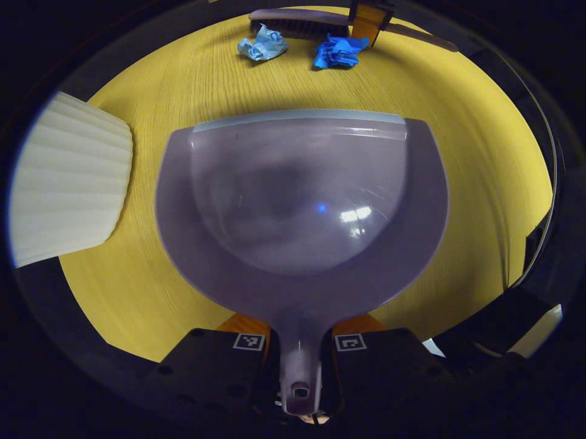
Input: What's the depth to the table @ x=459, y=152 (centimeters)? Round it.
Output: 15
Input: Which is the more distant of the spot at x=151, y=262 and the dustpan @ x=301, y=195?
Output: spot at x=151, y=262
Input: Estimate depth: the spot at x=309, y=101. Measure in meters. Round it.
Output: 0.15
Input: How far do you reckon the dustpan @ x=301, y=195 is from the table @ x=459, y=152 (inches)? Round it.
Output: 8
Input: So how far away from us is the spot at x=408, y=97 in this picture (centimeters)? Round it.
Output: 15
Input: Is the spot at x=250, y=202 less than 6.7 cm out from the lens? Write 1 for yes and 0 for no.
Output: 0
